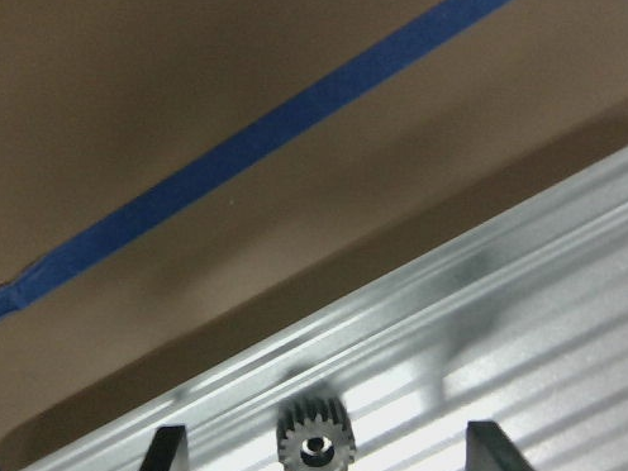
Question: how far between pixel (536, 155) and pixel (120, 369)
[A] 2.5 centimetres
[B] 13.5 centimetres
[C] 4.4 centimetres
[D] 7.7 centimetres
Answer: [B] 13.5 centimetres

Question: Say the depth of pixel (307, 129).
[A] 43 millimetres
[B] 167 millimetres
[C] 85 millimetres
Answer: [B] 167 millimetres

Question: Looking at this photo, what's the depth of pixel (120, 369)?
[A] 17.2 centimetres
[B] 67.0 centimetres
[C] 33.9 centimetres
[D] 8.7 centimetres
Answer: [A] 17.2 centimetres

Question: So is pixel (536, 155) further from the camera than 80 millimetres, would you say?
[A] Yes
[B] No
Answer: [A] Yes

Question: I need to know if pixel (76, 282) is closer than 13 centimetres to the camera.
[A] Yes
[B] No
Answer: [B] No

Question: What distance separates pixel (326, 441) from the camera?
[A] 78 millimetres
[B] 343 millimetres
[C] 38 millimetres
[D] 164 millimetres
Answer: [D] 164 millimetres

